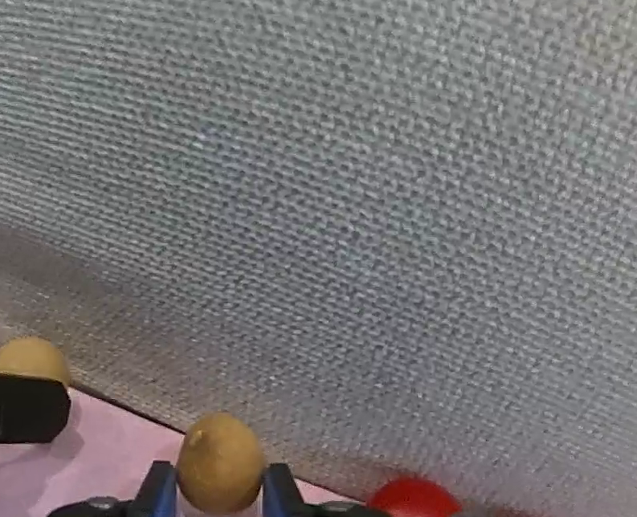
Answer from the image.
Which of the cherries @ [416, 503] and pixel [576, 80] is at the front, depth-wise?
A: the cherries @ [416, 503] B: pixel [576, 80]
B
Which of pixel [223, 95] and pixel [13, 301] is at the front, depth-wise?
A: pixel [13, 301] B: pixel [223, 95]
B
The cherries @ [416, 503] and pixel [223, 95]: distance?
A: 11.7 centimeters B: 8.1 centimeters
A
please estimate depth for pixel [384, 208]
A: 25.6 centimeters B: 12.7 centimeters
B
